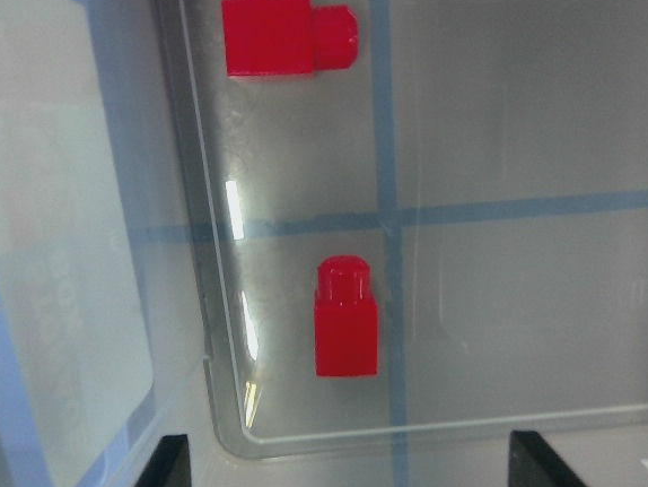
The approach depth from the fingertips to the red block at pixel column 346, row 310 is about 9 centimeters.
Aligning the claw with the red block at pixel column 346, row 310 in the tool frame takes 1 centimeter right and 2 centimeters up.
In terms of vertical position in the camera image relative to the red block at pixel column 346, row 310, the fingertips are further down.
